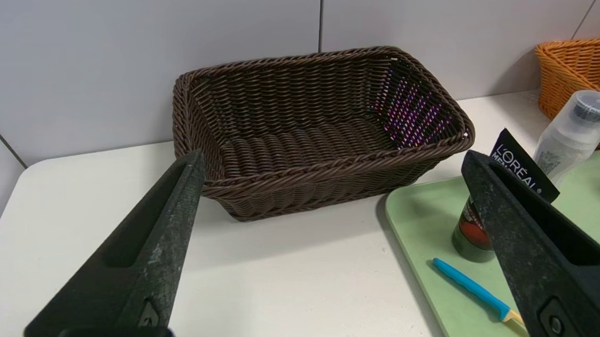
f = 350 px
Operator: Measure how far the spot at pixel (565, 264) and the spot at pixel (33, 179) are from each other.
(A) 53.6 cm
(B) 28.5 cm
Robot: A
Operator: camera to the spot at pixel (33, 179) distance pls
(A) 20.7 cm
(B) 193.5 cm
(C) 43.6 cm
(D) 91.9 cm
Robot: C
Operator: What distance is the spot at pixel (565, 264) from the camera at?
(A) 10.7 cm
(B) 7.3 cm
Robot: B
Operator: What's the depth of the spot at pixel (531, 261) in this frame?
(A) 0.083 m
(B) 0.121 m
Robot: A
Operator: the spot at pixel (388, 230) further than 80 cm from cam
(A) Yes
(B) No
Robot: B
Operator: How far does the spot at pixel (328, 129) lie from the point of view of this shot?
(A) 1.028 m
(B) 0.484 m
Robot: B
